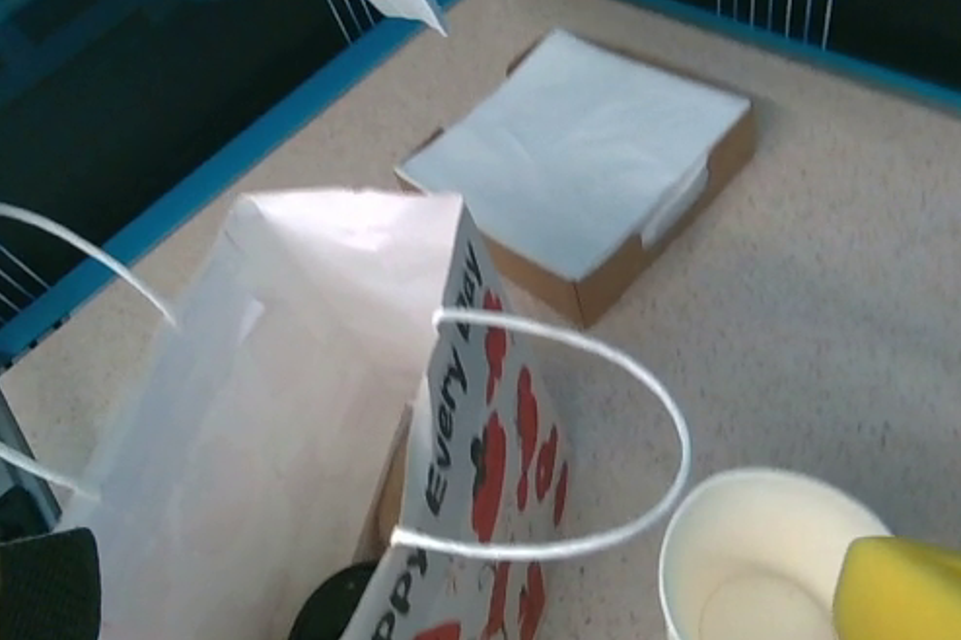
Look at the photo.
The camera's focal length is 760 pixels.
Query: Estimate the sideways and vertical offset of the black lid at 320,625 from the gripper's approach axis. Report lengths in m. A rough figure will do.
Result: 0.06 m to the left, 0.24 m down.
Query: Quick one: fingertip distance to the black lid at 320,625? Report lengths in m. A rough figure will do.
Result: ~0.31 m.
